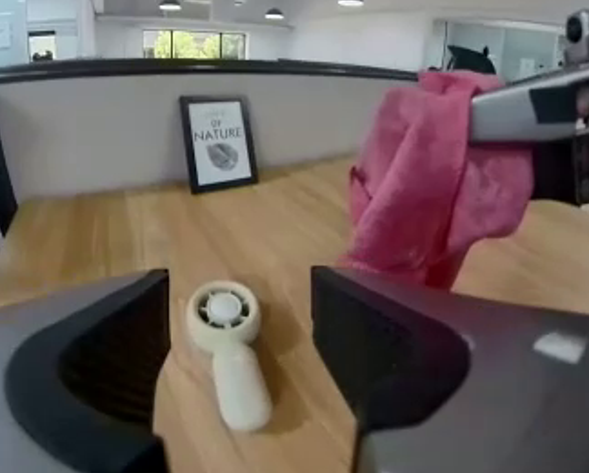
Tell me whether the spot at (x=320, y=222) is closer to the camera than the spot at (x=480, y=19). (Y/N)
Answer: Y
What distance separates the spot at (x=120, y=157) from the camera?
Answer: ~17.9 inches
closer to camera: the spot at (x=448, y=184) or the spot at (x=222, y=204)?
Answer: the spot at (x=448, y=184)
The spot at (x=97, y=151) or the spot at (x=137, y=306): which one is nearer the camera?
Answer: the spot at (x=137, y=306)
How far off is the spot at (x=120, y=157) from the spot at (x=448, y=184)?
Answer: ~21.2 inches
